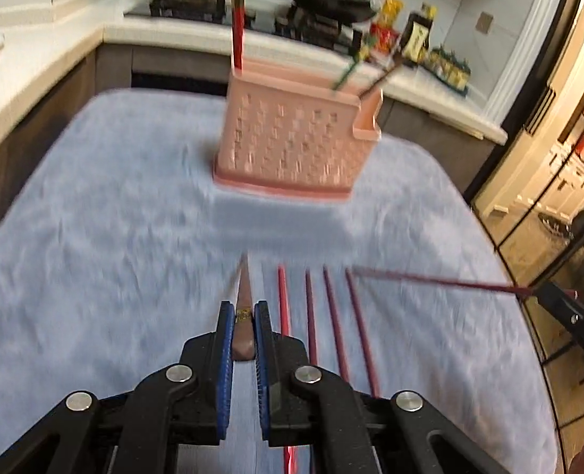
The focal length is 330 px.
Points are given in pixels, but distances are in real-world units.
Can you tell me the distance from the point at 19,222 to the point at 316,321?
323 millimetres

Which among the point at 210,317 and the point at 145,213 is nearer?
the point at 210,317

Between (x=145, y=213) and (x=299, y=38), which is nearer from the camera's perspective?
(x=145, y=213)

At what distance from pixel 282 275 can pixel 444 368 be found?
0.20 meters

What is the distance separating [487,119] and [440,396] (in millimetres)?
1111

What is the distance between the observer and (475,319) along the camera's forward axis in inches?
14.43

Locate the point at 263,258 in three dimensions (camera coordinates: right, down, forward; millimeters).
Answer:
(-29, 22, 331)

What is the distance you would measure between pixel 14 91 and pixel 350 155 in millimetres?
460

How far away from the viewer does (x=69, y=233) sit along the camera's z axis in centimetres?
27.0

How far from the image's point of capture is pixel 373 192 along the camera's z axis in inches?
18.68

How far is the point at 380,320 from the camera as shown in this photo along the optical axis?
323 mm

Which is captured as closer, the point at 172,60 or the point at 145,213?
the point at 145,213

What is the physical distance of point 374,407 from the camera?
0.07 metres

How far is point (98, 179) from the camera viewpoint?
0.33 meters

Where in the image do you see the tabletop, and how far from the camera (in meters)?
(115, 221), 0.301 meters

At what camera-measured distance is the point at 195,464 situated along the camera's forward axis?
0.609ft

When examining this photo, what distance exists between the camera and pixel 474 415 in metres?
0.27

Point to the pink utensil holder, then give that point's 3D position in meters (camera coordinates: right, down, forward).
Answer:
(285, 141), at (-0.006, -0.105, 0.350)

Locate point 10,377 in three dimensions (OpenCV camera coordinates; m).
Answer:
(-0.212, 0.115, 0.165)
